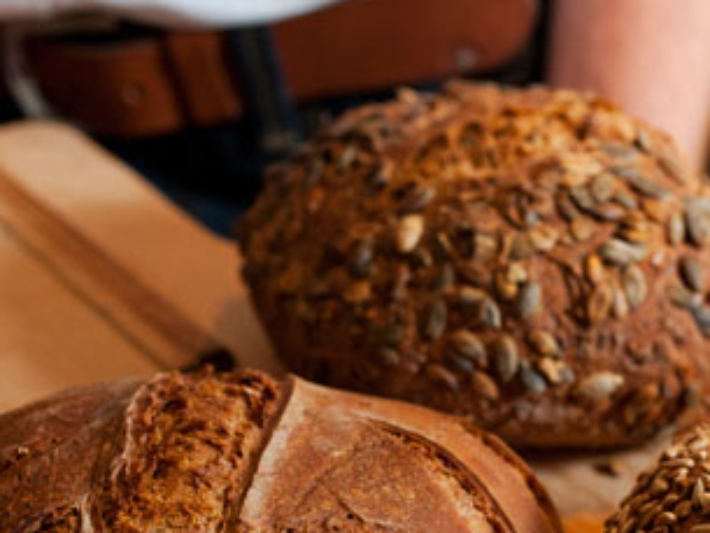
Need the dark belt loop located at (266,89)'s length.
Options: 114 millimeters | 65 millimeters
65 millimeters

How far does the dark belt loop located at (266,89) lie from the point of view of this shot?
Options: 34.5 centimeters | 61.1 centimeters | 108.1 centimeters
108.1 centimeters

